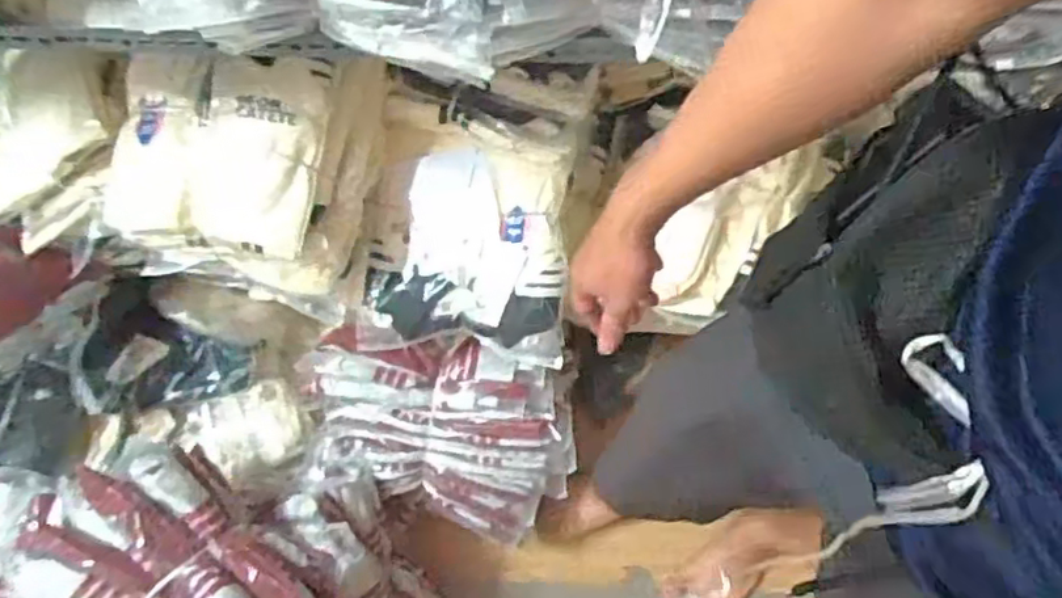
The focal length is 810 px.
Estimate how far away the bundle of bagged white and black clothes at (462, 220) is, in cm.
106.0
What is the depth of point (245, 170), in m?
0.870
